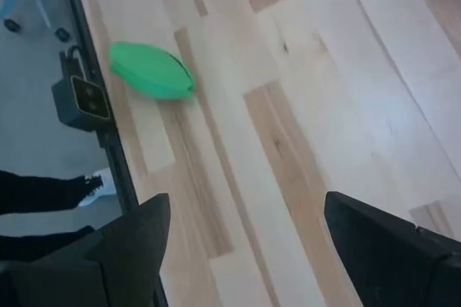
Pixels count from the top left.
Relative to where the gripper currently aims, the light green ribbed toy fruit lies 76 mm to the left and 37 mm up.
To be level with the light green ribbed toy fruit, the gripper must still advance 179 mm.
